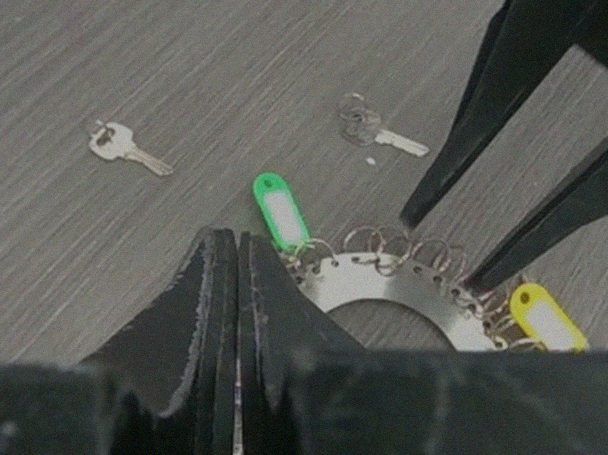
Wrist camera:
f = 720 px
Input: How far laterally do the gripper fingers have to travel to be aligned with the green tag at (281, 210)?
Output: Right 2.1 cm.
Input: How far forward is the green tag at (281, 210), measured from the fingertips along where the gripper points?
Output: 14.7 cm.
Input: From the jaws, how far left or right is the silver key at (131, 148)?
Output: Left 6.5 cm.
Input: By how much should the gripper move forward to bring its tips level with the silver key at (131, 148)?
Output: 19.4 cm.
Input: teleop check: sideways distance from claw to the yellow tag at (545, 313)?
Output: Right 15.2 cm.
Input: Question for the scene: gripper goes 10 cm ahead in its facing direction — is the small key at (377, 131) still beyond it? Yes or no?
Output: Yes.
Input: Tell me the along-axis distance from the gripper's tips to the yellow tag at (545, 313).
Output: 8.6 cm.
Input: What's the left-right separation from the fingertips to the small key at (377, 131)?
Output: Right 8.1 cm.
